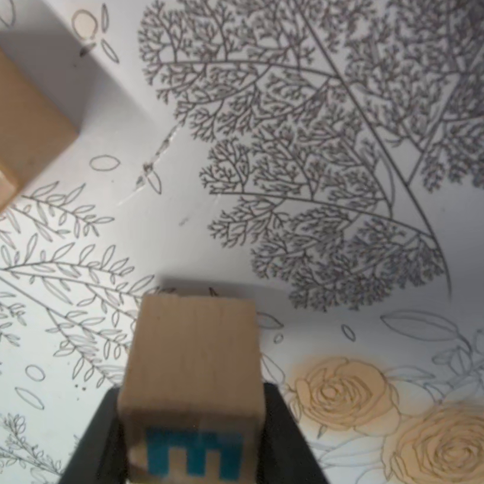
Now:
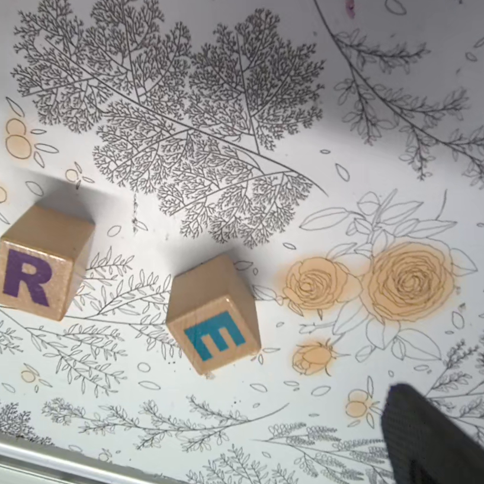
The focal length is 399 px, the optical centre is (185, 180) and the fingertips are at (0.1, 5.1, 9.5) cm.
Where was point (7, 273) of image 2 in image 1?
out of view
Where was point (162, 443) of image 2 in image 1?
[7, 470]
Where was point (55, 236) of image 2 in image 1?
[2, 120]
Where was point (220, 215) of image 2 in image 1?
[285, 237]
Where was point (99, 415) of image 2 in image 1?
out of view
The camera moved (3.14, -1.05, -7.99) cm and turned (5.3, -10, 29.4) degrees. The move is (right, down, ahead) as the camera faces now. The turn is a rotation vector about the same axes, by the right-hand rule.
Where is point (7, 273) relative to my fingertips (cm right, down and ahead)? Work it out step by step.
Match in image 1: out of view, so can't triangulate
Estimated depth ~ 15.3 cm
Right of the camera ~ -6.8 cm
Down from the camera ~ 3.3 cm
From the fingertips = (right, down, depth) - fingertips = (-6.8, 3.3, 15.3) - (0.1, 5.1, 9.5) = (-6.9, -1.8, 5.8) cm
Is that point where the fingertips would close? no
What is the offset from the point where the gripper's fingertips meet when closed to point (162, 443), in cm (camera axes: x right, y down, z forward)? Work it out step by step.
Match in image 1: (7, 470)
Lens distortion: small
Corrected for the turn = (7, 470) rotated by (-5.3, 10, -29.4) degrees = (250, 557)
Shift in y = 557 - 443 = 114 px
Pixels from centre = 557 - 180 = 377 px
Depth = (focal length * move down - pixels from centre * move ahead) / shift = (399 * (-1.05) - 377 * (-7.99)) / 114 = (-418.95 - (-3012.23)) / 114 = 2593.28 / 114 = 22.7 cm
Right of the camera ~ -1.3 cm
Down from the camera ~ 14.0 cm
From the fingertips = (right, down, depth) - fingertips = (-1.3, 14.0, 22.7) - (0.1, 5.1, 9.5) = (-1.4, 8.9, 13.2) cm
Is that point where the fingertips would close? no
